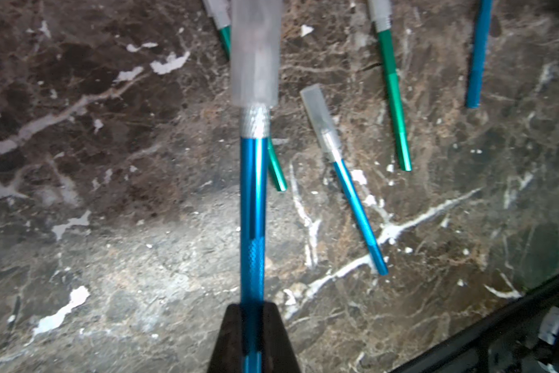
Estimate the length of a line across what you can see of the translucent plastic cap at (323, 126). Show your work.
Actual size ≈ 4.8 cm
Opposite edges: (308, 86), (337, 161)
Apparent size = √((337 − 308)² + (161 − 86)²) = 80 px
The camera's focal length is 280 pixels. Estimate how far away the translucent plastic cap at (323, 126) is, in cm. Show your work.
Depth = focal length × actual size ÷ apparent size = 280 × 4.8 ÷ 80 = 16.8 cm
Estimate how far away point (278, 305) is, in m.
0.187
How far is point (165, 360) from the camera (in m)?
0.166
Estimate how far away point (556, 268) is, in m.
0.290
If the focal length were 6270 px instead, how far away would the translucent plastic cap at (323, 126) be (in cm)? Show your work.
Depth = focal length × actual size ÷ apparent size = 6270 × 4.8 ÷ 80 = 376.2 cm
